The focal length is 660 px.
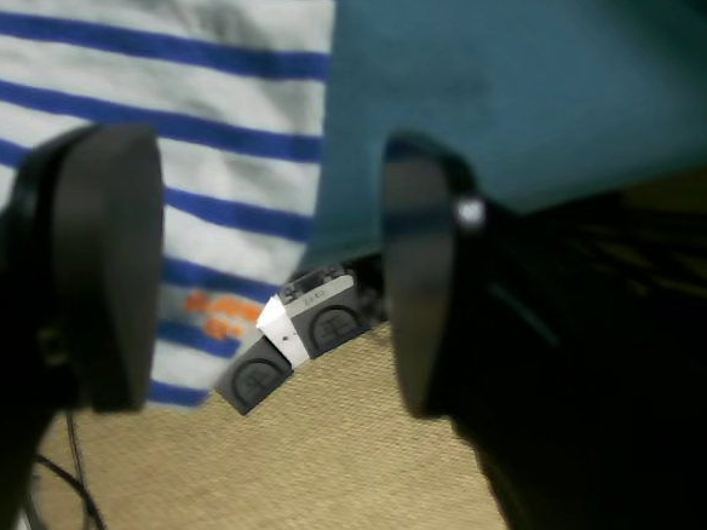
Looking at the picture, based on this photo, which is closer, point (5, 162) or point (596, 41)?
point (5, 162)

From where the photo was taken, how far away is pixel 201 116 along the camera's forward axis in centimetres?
14.8

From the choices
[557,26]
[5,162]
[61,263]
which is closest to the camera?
[61,263]

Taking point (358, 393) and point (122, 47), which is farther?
point (358, 393)

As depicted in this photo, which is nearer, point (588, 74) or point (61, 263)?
point (61, 263)

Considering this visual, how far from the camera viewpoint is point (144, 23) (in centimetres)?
14.2

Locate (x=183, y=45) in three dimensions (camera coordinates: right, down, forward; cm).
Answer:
(-3.9, -5.0, 14.4)

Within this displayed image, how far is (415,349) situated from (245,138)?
0.254 feet

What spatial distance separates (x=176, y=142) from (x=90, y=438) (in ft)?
2.760

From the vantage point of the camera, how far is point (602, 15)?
0.167 metres

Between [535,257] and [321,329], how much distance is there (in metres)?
0.837

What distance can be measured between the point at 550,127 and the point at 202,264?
0.300 ft

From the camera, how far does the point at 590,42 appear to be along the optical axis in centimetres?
16.8

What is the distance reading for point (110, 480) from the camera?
894mm

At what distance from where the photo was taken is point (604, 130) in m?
0.172

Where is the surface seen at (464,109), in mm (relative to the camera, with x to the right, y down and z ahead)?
(26, -38, 164)

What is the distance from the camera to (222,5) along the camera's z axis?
144mm

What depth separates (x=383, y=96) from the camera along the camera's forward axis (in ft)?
0.521

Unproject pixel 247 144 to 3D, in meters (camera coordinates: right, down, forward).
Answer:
(-0.025, -0.028, 0.151)

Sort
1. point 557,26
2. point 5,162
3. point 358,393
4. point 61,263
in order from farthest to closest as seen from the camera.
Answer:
point 358,393, point 557,26, point 5,162, point 61,263

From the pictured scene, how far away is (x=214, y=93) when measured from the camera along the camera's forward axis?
5.81 inches

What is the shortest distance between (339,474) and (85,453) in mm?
353

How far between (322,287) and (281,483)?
0.286 metres
